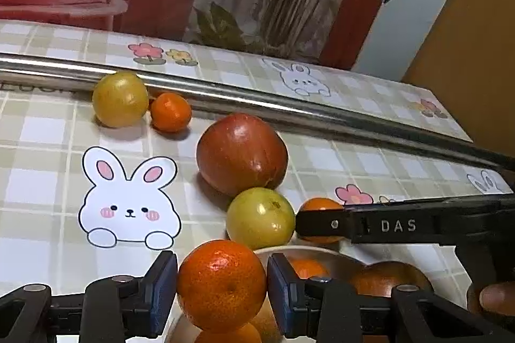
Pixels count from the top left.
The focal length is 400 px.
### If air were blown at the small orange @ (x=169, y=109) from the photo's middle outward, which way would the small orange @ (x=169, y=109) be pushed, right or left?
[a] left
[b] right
[a]

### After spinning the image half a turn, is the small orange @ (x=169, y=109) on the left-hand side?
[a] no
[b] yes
[a]

